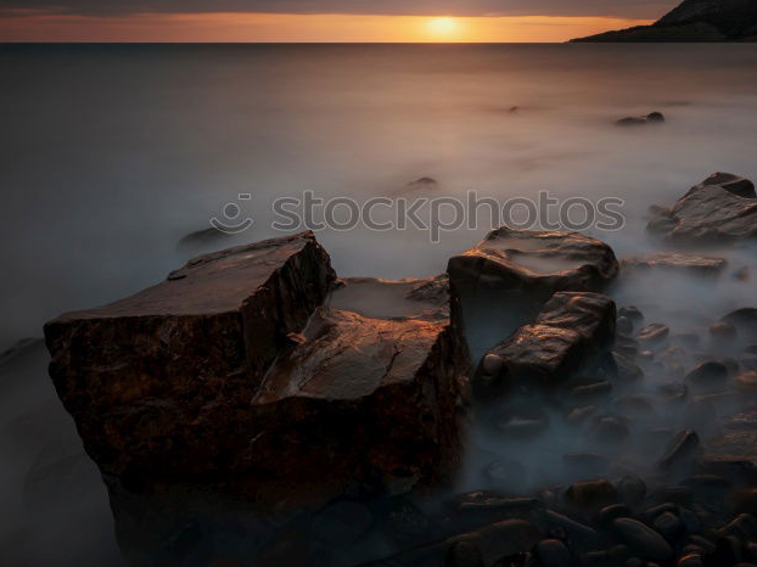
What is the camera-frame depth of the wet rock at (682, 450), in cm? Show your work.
Opposite edges: (694, 430), (665, 470)
Physical size across the view ≈ 25.7 cm
Apparent size = √((694 - 665)² + (470 - 430)²) = 49 px
Focal length ≈ 540 px
Distance = focal length × physical size / apparent size = 540 × 25.7 / 49 = 283.2 cm
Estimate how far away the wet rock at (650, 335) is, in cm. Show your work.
Opposite edges: (635, 338), (669, 330)
Physical size across the view ≈ 25.9 cm
Apparent size = √((669 - 635)² + (338 - 330)²) = 35 px
Distance = focal length × physical size / apparent size = 540 × 25.9 / 35 = 399.6 cm
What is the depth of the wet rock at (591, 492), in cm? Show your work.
Opposite edges: (565, 497), (618, 492)
Physical size across the view ≈ 25.6 cm
Apparent size = √((618 - 565)² + (497 - 492)²) = 53 px
Distance = focal length × physical size / apparent size = 540 × 25.6 / 53 = 260.8 cm
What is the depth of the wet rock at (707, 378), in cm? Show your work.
Opposite edges: (685, 376), (729, 376)
Physical size across the view ≈ 28.1 cm
Apparent size = 729 - 685 = 44 px
Distance = focal length × physical size / apparent size = 540 × 28.1 / 44 = 344.9 cm
